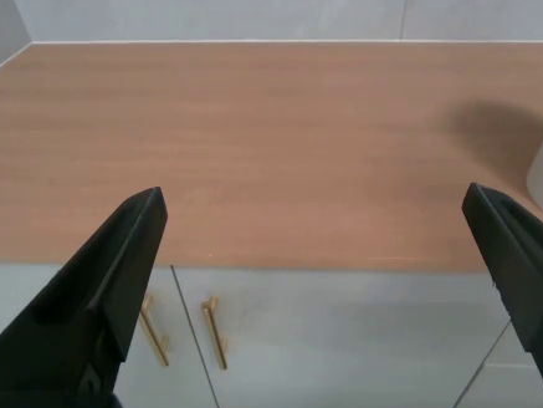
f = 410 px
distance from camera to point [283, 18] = 81.5 centimetres
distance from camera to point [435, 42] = 83.2 centimetres
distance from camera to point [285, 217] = 45.5 centimetres
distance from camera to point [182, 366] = 61.3 centimetres
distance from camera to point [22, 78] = 74.1 centimetres
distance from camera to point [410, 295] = 43.9 centimetres
